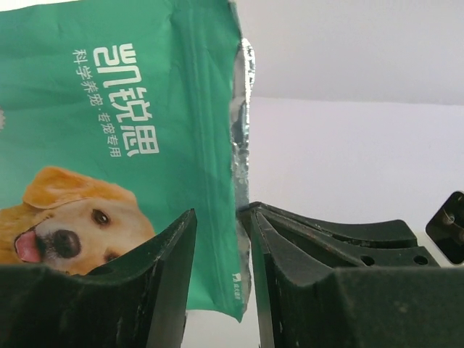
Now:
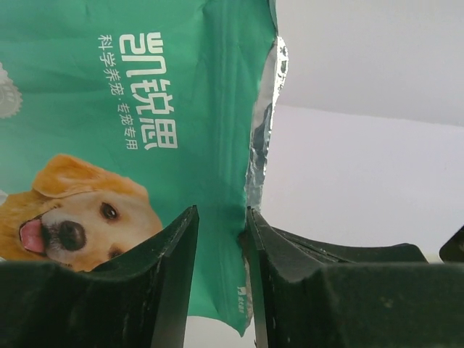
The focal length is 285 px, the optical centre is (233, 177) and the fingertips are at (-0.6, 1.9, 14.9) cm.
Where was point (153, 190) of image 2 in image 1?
[140, 194]
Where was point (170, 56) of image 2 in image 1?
[144, 65]
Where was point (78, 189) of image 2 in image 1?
[68, 198]
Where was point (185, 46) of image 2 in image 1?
[157, 55]
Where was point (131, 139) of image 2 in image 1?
[114, 147]
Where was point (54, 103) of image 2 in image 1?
[37, 118]
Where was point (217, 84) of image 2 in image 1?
[191, 88]
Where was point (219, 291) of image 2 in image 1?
[214, 281]
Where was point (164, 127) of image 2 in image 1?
[145, 133]
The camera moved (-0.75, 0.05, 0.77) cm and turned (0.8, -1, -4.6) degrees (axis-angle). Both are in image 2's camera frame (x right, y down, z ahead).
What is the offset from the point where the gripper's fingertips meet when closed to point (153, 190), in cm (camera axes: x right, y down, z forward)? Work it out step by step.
Same point in image 1: (140, 194)
Lens distortion: small
Corrected for the turn = (140, 194) rotated by (-0.8, 1, 4.6) degrees = (144, 191)
Shift in x = 144 - 153 = -9 px, too small to triangulate
Depth: about 17.8 cm
Right of the camera = (x - centre x) * depth / focal length = (153 - 233) * 17.8 / 285 = -5.0 cm
Down from the camera = (y - centre y) * depth / focal length = (190 - 177) * 17.8 / 285 = 0.8 cm
From the fingertips = (right, down, depth) - fingertips = (-5.0, 0.8, 17.8) - (-0.6, 1.9, 14.9) = (-4.4, -1.1, 2.9) cm
Would the fingertips close on that exact spot? no
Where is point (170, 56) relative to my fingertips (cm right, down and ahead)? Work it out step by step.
Same point in image 1: (144, 65)
Lens distortion: small
Corrected for the turn = (144, 65) rotated by (-0.8, 1, 4.6) degrees = (159, 64)
Shift in x = 159 - 170 = -11 px
Pixels from centre = 159 - 233 = -74 px
Depth = (focal length * move right - pixels from centre * move ahead) / shift = (285 * (-0.75) - (-74) * 0.77) / (-11) = (-213.75 - (-56.98)) / (-11) = -156.77 / (-11) = 14.3 cm
Right of the camera = (x - centre x) * depth / focal length = (170 - 233) * 14.3 / 285 = -3.2 cm
Down from the camera = (y - centre y) * depth / focal length = (56 - 177) * 14.3 / 285 = -6.1 cm
From the fingertips = (right, down, depth) - fingertips = (-3.2, -6.1, 14.3) - (-0.6, 1.9, 14.9) = (-2.6, -8.0, -0.6) cm
Would the fingertips close on that exact spot? no
